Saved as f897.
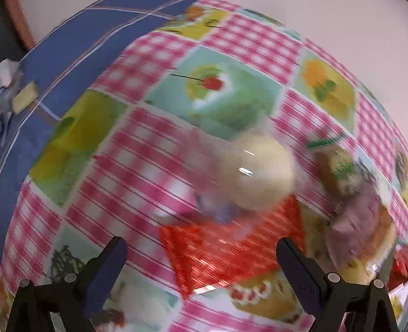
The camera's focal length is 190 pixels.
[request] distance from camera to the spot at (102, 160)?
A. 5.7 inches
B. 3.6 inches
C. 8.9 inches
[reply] A. 5.7 inches
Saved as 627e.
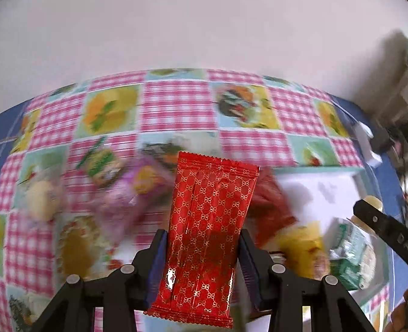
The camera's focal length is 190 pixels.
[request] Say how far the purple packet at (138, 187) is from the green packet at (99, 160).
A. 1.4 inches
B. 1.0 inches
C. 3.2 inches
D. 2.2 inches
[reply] C. 3.2 inches
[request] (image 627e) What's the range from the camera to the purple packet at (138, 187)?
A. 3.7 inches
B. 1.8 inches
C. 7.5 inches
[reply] C. 7.5 inches
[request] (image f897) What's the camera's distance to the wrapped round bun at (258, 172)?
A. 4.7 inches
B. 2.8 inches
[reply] A. 4.7 inches
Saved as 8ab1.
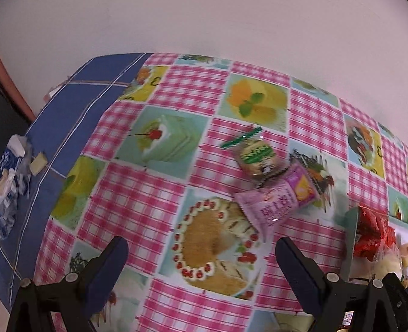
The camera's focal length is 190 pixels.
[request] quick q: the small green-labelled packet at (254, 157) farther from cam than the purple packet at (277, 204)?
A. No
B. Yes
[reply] B. Yes
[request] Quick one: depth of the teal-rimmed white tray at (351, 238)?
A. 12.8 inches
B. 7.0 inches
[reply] B. 7.0 inches
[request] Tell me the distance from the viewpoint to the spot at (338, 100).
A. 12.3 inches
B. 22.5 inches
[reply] A. 12.3 inches
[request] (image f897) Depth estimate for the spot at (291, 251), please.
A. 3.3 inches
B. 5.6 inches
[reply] A. 3.3 inches
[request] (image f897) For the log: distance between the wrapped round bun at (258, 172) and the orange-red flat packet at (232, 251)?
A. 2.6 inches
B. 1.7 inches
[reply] A. 2.6 inches
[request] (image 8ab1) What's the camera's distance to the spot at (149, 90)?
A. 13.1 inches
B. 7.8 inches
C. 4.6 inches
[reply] A. 13.1 inches
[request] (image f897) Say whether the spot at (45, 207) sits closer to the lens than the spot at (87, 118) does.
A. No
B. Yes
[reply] B. Yes
